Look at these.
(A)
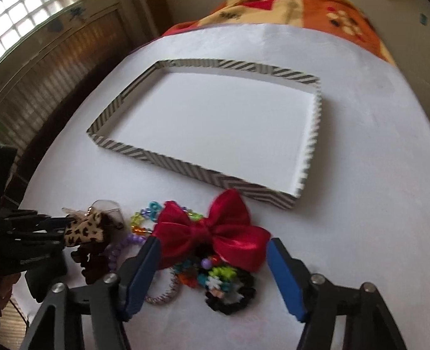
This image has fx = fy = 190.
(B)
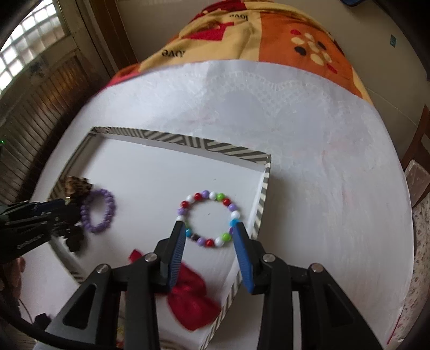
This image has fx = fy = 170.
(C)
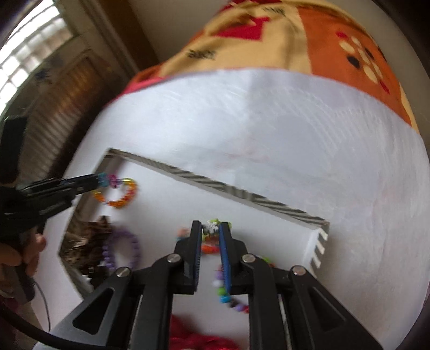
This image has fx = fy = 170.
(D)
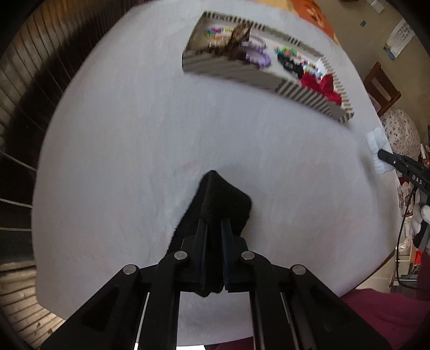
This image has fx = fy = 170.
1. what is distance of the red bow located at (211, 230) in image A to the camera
0.163 metres
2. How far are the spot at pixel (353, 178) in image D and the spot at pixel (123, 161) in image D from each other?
0.366 metres
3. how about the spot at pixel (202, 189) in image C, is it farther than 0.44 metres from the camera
no
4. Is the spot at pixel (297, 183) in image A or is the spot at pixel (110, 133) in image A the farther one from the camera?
the spot at pixel (110, 133) in image A
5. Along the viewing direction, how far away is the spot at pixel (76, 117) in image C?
0.380 metres
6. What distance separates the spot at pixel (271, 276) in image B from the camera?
0.063 metres
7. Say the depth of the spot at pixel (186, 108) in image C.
0.221 metres
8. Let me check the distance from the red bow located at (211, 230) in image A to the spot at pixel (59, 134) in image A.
0.458 metres
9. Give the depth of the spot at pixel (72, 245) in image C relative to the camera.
0.195 metres
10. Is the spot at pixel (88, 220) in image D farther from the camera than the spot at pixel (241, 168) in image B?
no
